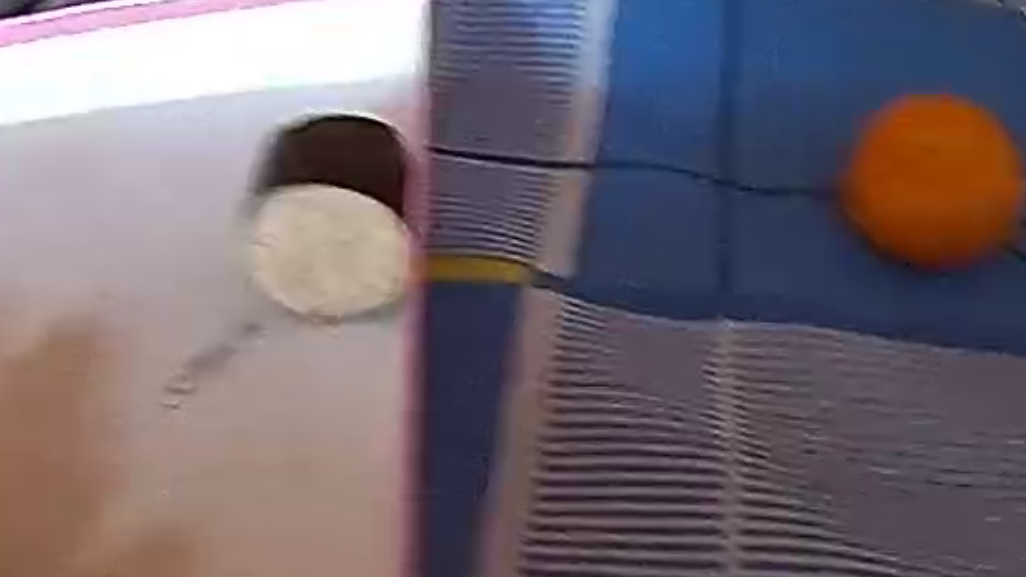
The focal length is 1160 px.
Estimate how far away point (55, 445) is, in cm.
20.0
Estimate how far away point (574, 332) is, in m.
0.23
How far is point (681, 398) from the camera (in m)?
0.22
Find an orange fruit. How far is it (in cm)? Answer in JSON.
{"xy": [936, 172], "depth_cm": 24.5}
